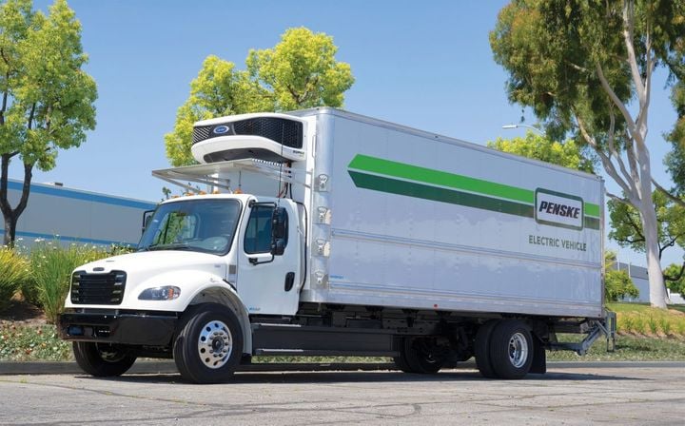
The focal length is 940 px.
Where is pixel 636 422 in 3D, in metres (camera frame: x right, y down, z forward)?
(2.82, 2.01, 9.01)

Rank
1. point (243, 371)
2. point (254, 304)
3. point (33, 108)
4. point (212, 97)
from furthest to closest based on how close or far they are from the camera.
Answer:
1. point (212, 97)
2. point (33, 108)
3. point (243, 371)
4. point (254, 304)

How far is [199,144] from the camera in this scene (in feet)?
46.6

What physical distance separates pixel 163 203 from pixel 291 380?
3228 millimetres

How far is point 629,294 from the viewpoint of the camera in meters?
72.9

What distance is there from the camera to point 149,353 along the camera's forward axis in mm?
12547

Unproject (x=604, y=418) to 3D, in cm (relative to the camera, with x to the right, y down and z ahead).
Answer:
(260, 204, 931)

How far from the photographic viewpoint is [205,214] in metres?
13.1

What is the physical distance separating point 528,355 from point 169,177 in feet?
23.1

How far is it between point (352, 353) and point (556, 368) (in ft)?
25.6

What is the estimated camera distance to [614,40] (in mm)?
38156

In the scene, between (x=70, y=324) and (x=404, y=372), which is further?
(x=404, y=372)

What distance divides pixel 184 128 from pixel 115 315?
101 feet

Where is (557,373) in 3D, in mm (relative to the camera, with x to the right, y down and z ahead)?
(4361, 3259, 19094)

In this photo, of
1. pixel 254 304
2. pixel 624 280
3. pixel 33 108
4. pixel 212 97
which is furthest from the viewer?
pixel 624 280

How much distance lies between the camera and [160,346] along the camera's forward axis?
12.1 metres

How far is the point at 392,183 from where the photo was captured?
1427 centimetres

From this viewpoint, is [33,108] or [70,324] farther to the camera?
[33,108]

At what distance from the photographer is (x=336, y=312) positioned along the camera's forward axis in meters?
13.9

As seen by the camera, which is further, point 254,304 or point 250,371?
point 250,371

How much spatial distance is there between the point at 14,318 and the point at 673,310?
94.7 ft

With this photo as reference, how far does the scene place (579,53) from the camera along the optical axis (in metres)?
38.6

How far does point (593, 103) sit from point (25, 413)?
3794 cm
